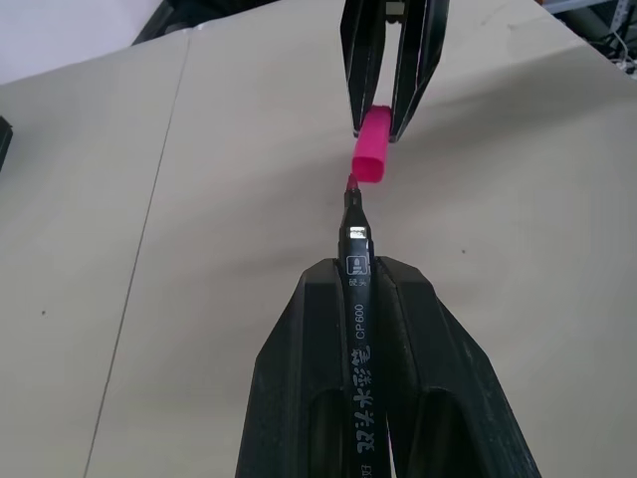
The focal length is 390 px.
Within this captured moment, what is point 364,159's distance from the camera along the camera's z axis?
123 millimetres

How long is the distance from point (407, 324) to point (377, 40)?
0.120 meters

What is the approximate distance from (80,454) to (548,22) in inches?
19.34

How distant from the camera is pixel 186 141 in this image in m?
0.387

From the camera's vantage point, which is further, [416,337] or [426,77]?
[426,77]

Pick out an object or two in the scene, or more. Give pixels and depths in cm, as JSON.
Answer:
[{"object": "marker", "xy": [354, 300], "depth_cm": 8.4}]

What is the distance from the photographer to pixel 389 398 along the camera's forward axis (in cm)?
6.9

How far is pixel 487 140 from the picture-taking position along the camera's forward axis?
279 mm

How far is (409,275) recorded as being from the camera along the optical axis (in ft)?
0.269

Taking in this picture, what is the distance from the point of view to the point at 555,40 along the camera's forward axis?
1.099 ft

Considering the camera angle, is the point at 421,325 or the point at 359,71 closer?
the point at 421,325

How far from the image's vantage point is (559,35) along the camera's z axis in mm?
338

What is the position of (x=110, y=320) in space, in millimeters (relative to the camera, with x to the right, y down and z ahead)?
(-148, 57, 276)

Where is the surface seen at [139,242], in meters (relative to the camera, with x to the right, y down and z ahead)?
(-0.145, 0.002, 0.316)

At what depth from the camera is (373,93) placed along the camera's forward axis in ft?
0.498

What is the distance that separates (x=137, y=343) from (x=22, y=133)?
1.361 ft

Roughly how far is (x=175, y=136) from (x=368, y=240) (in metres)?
0.356

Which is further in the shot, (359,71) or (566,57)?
(566,57)
